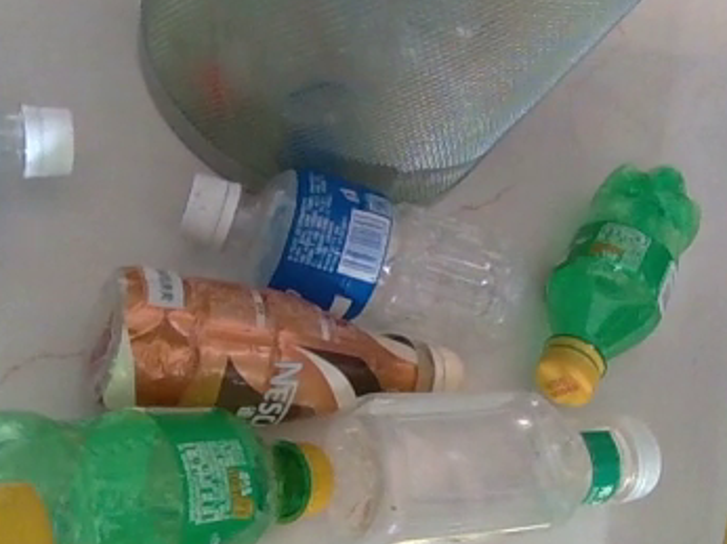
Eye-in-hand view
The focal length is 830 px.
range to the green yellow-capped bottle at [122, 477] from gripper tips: 18 cm.
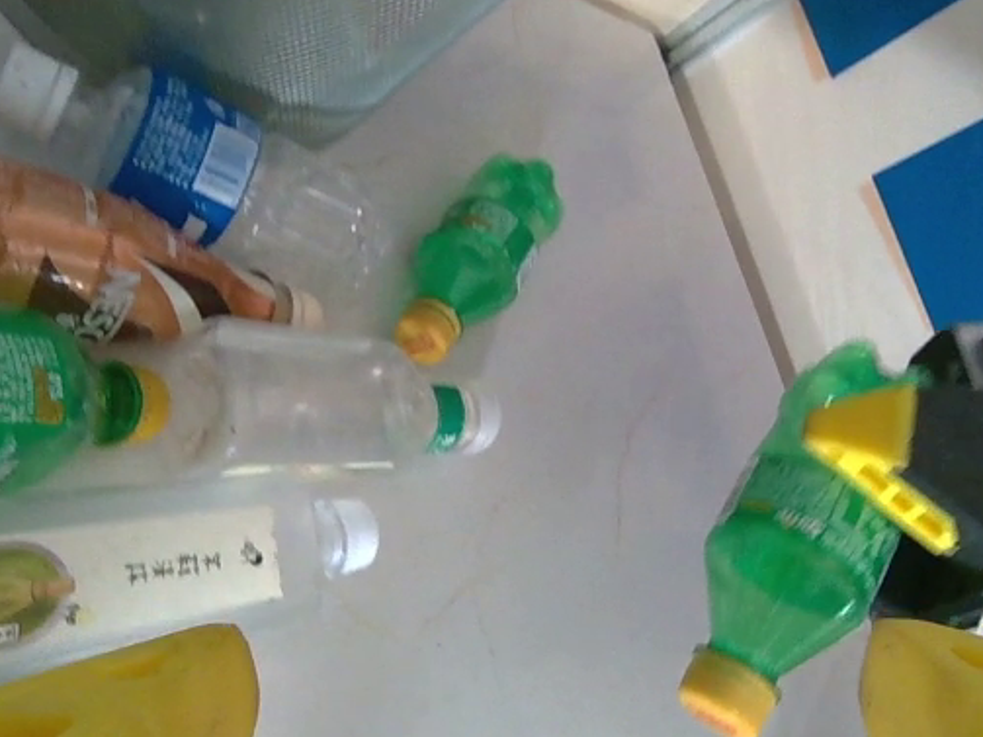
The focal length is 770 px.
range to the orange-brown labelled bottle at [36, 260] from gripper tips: 24 cm.
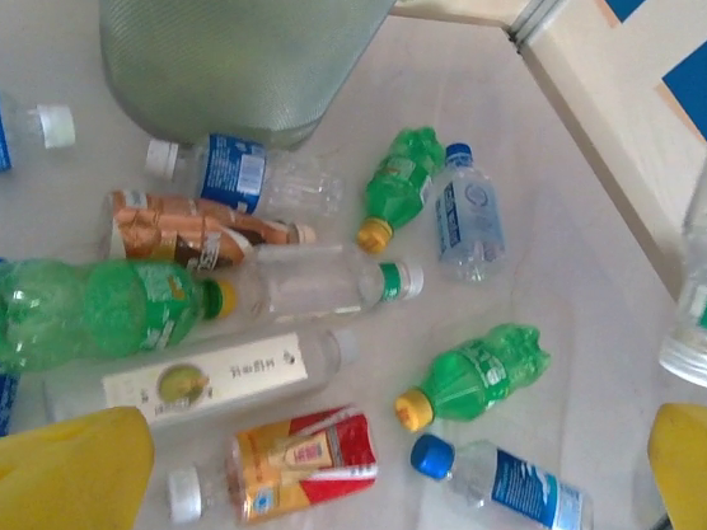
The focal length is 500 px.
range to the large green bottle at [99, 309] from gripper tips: 25 cm.
